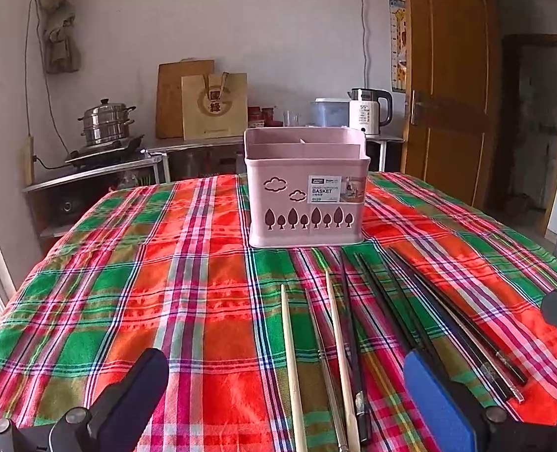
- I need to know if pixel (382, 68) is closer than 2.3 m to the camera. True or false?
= True.
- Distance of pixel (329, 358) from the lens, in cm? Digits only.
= 21.0
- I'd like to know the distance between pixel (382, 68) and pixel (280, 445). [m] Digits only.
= 2.004
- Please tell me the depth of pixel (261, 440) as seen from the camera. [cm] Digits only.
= 14.7
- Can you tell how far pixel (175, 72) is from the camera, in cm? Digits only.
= 145.9
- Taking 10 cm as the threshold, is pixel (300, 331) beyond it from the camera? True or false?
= True.
